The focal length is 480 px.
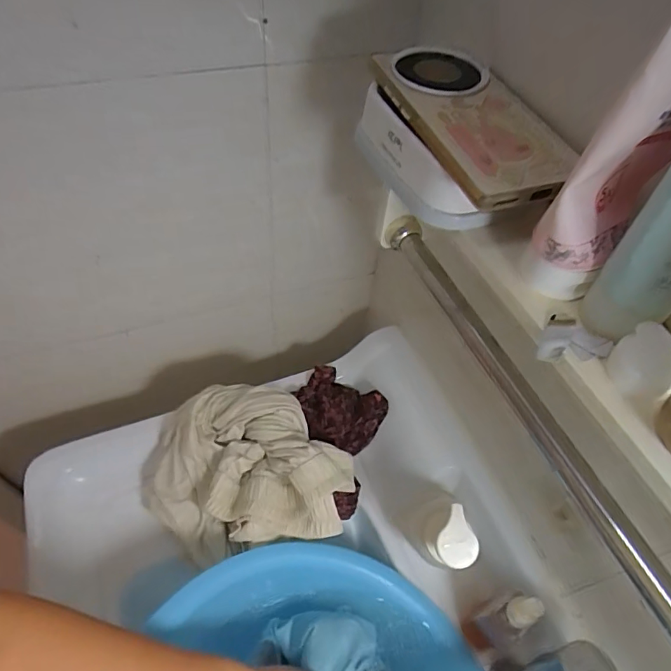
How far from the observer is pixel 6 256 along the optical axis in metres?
0.484

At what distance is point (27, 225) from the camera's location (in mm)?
463

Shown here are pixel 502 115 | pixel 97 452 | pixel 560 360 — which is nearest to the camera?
pixel 560 360

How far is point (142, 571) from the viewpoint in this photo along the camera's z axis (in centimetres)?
53.3

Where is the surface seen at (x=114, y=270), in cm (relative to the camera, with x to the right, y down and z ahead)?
(-24.6, -7.3, 53.9)

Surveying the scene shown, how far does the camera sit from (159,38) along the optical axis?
0.374 meters

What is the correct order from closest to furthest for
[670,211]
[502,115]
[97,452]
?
[670,211] → [502,115] → [97,452]

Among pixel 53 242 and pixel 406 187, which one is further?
pixel 53 242

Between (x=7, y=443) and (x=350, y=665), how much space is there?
570 millimetres

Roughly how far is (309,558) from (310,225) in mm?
371

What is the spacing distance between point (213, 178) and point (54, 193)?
14.5 centimetres

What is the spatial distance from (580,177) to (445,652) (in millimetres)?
473

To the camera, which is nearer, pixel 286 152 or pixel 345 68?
pixel 345 68

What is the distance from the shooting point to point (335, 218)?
58.4cm

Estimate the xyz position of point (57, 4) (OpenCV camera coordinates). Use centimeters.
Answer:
(-20.5, -24.4, 35.7)

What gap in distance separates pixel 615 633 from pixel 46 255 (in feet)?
2.151

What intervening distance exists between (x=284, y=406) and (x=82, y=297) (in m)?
0.262

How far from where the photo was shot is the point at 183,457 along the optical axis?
0.549 m

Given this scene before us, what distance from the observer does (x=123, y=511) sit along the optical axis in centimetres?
56.5

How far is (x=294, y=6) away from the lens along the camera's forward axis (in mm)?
387

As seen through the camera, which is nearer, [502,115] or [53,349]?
[502,115]

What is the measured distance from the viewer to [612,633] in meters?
0.440

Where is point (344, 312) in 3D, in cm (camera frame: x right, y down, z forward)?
(1.3, -3.5, 74.2)
